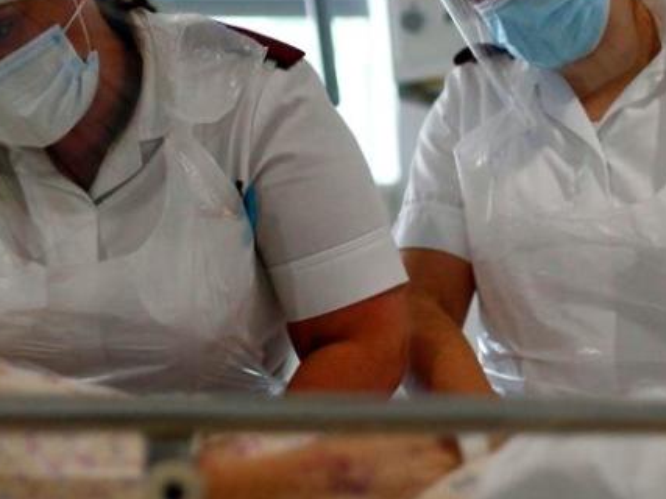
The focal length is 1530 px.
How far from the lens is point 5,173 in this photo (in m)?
1.74

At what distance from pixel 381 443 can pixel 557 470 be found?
15 centimetres

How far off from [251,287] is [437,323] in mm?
270

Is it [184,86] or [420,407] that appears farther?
[184,86]

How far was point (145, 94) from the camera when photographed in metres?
1.72

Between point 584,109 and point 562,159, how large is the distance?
0.23ft

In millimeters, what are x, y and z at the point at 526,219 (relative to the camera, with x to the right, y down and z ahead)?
(239, -38, 1900)

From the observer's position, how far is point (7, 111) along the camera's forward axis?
1636mm

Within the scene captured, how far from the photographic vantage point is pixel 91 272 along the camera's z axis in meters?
1.66

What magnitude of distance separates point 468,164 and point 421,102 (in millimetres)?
1014

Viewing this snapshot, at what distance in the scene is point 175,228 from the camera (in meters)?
1.67

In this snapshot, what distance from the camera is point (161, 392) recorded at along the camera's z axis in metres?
1.68

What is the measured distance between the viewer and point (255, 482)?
112 centimetres

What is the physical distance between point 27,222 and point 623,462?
2.77 feet

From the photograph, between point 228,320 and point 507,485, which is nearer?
point 507,485

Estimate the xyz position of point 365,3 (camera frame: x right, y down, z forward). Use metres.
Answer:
(0.09, -0.64, 4.01)

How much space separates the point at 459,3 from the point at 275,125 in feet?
1.14

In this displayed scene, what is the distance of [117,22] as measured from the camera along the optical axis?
176cm

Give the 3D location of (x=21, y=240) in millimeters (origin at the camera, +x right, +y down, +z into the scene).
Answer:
(-349, -10, 1710)

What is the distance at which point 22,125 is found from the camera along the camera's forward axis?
165 centimetres

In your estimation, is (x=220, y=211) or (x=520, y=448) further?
(x=220, y=211)
